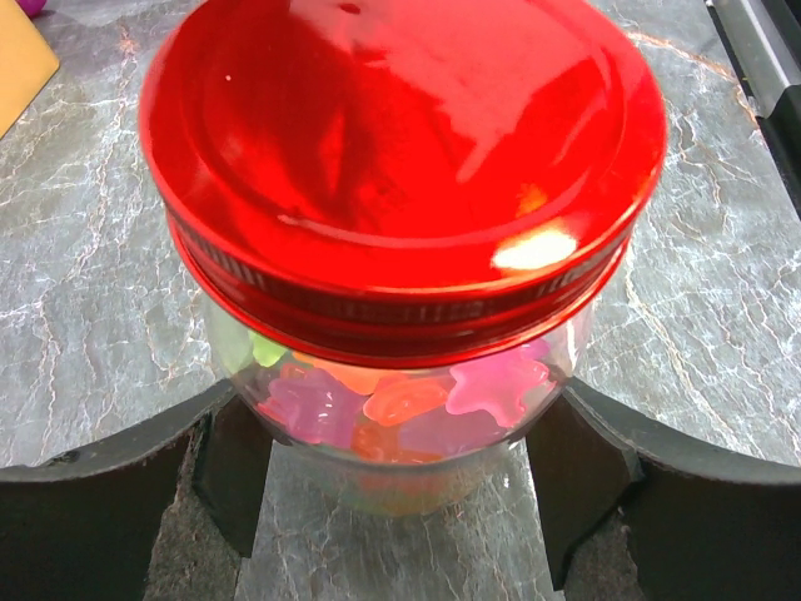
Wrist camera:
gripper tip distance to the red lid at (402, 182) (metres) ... 0.104
